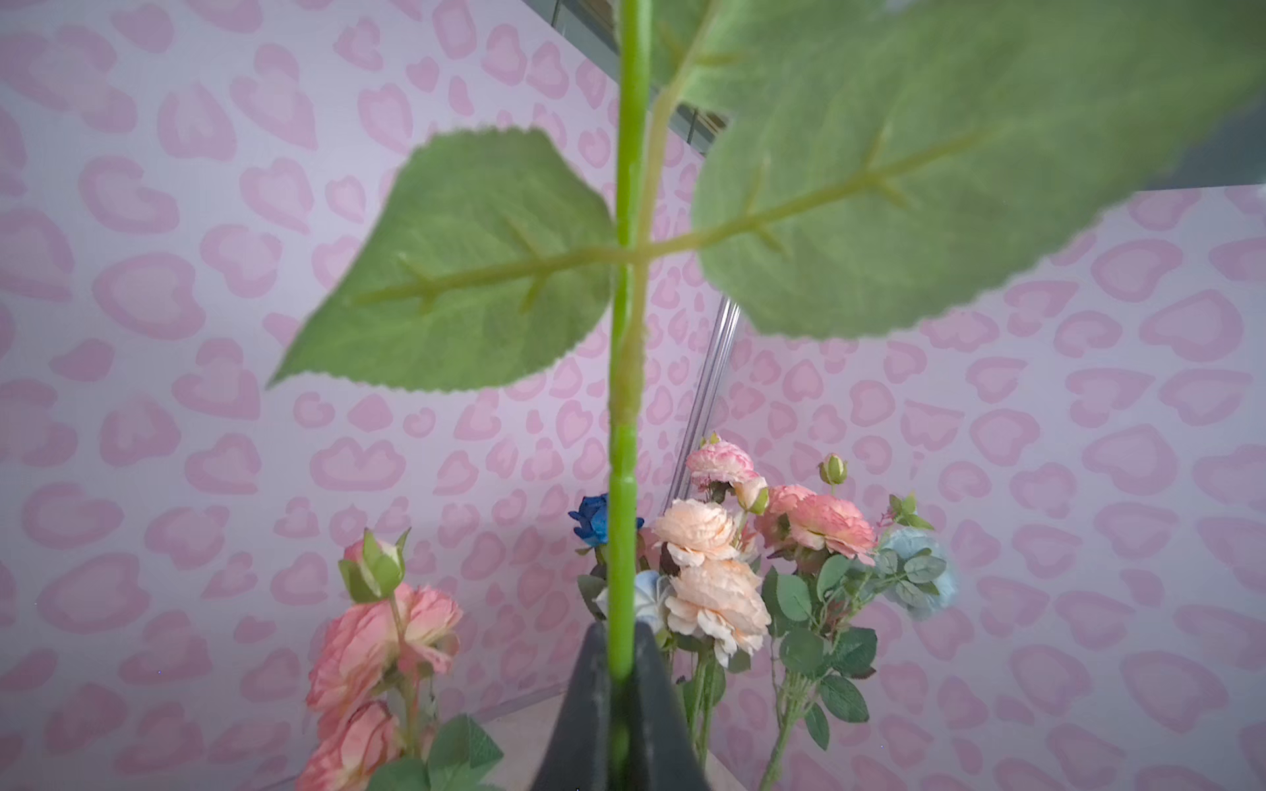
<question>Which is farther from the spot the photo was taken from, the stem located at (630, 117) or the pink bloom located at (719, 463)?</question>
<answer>The pink bloom.</answer>
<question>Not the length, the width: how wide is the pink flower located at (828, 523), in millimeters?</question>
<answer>43 millimeters.</answer>
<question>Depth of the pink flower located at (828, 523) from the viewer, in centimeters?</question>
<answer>39.0 centimeters.</answer>
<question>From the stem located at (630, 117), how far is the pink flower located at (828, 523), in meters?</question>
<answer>0.400 meters.</answer>
